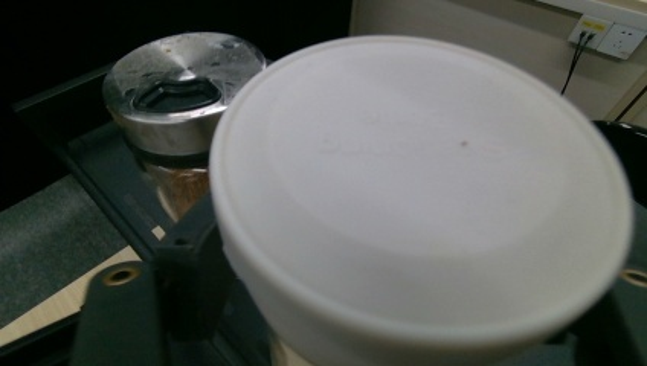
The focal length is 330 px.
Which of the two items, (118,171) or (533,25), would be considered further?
(533,25)

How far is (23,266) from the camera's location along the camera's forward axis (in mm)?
1169

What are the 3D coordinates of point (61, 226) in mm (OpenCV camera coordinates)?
(-1016, 171, 1280)

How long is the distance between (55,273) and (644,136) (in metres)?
1.68

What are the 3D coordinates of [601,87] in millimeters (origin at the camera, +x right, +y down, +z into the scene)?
(1000, -341, 1180)

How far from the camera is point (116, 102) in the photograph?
126 mm

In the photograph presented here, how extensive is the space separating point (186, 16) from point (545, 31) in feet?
4.27

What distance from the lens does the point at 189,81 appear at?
135mm

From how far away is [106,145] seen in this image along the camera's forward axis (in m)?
0.26

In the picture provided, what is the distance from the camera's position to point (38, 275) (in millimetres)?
1149

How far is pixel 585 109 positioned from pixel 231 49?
1.54 metres

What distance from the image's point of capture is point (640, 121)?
117.4cm

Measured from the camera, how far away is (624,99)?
116.4cm

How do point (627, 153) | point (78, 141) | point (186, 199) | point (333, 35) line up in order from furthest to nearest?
point (333, 35) > point (627, 153) > point (78, 141) > point (186, 199)

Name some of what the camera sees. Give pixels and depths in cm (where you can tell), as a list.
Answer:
- white lid [420, 189]
- steel lid [183, 84]: 13.4 cm

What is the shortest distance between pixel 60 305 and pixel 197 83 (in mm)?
514

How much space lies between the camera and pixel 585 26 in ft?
3.54

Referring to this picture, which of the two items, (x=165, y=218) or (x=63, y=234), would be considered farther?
(x=63, y=234)
